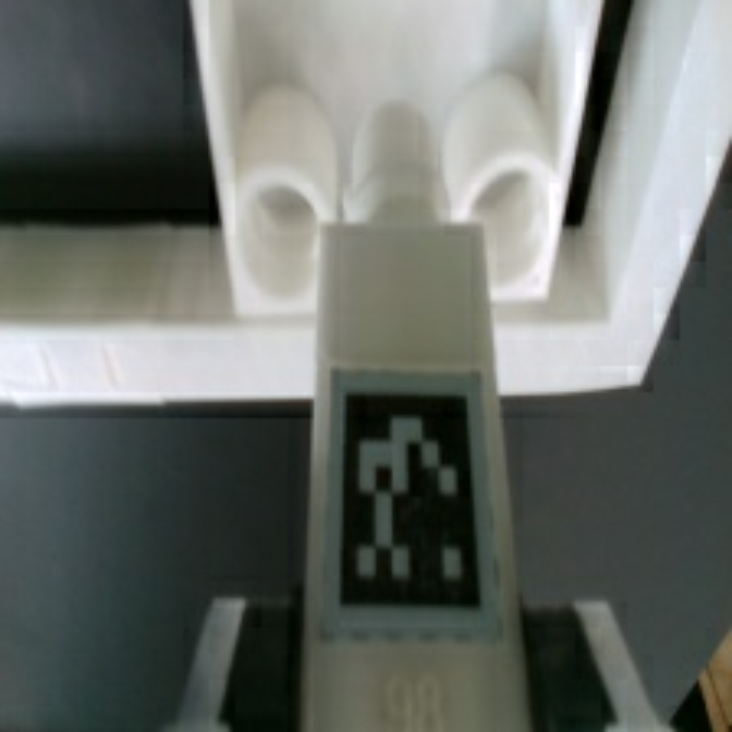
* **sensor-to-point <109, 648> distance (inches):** 12.0
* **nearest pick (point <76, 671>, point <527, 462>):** point <527, 462>
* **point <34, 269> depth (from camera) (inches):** 6.8
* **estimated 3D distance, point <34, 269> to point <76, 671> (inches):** 7.8
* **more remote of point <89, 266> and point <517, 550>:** point <517, 550>
